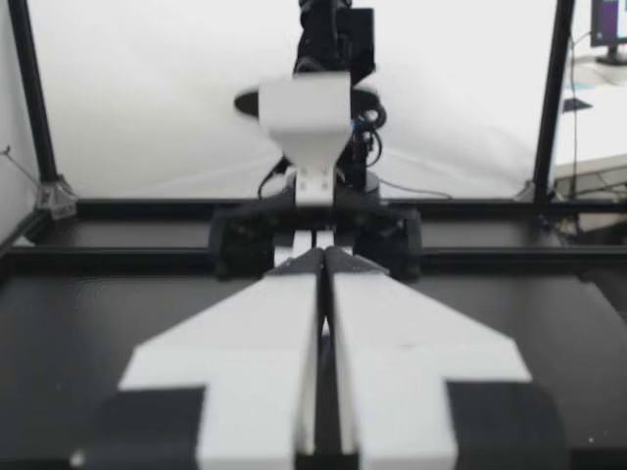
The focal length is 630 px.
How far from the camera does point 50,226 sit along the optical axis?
90.6cm

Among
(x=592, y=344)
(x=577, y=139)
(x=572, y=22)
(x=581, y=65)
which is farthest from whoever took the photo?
(x=581, y=65)

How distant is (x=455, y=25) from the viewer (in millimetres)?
875

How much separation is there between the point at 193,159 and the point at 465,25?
1.506ft

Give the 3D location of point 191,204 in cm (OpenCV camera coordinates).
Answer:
(-21.2, -4.1, 93.7)

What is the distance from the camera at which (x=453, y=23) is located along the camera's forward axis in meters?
0.873

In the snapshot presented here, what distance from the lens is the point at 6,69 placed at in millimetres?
846

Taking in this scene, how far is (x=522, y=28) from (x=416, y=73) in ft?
0.513

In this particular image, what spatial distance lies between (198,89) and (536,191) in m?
0.530

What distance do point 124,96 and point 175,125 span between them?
0.279 ft

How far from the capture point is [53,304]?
27.91 inches

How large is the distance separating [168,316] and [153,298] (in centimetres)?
4.6

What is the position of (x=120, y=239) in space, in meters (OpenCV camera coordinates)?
(-0.293, 0.011, 0.863)

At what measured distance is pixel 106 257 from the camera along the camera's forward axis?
79.0cm

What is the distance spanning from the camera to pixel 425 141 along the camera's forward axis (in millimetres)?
953

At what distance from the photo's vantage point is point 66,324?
2.202 feet

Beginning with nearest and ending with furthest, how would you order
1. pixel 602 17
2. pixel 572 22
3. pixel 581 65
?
pixel 572 22 → pixel 602 17 → pixel 581 65

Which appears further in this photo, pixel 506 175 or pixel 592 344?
pixel 506 175

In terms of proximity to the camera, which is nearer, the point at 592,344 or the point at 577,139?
the point at 592,344

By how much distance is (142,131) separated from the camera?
962 mm

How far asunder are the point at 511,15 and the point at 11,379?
2.469 feet

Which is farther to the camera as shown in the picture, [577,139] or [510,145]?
[577,139]

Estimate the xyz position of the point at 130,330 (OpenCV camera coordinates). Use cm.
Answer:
(-21.3, 10.5, 65.9)
